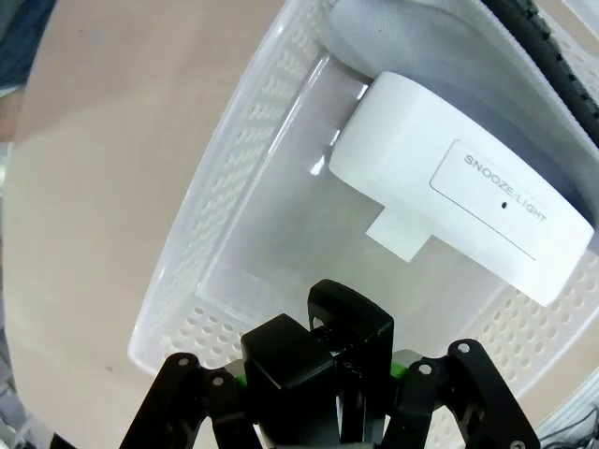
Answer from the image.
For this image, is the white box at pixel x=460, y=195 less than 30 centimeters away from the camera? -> yes
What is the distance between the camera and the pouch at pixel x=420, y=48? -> 11.2 centimeters
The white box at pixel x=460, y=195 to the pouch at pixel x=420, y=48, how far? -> 6.1 centimeters
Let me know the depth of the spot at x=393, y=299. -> 22.7 centimeters
